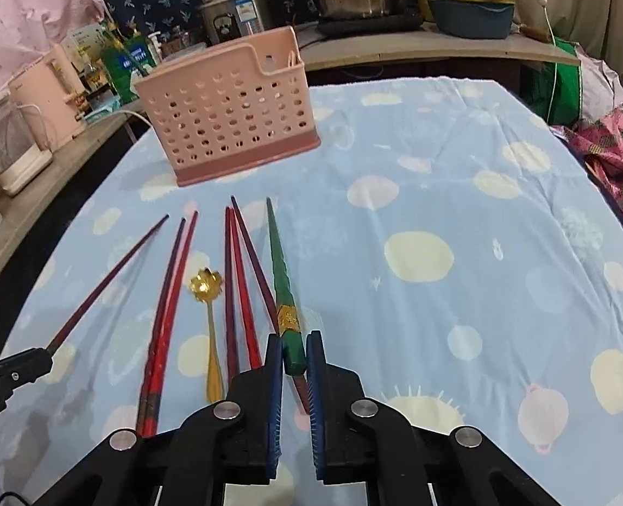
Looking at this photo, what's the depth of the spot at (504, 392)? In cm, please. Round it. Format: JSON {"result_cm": 16}
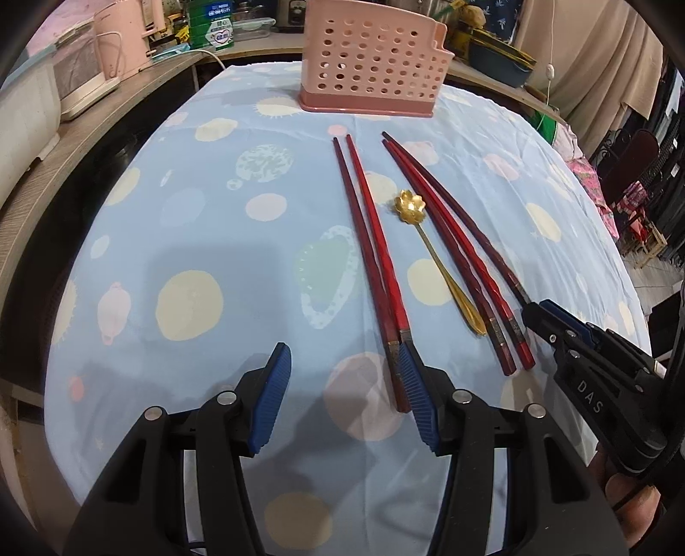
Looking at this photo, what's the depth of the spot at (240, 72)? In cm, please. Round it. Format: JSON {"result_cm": 34}
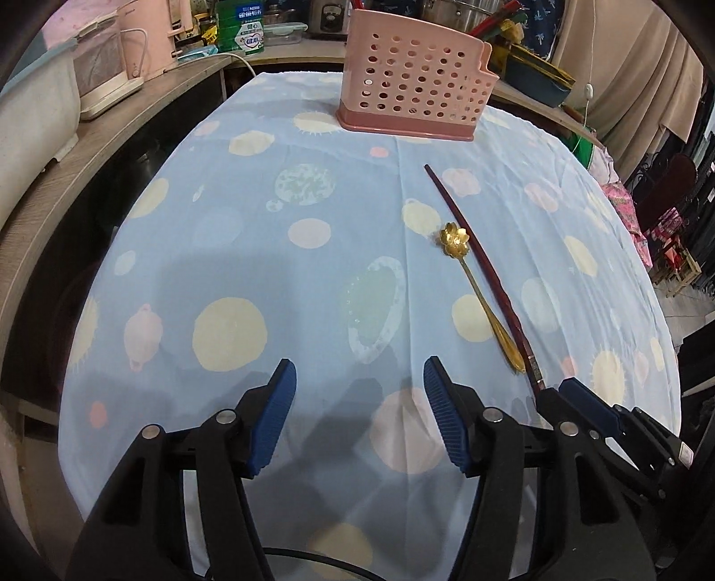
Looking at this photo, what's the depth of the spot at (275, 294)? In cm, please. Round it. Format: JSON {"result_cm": 16}
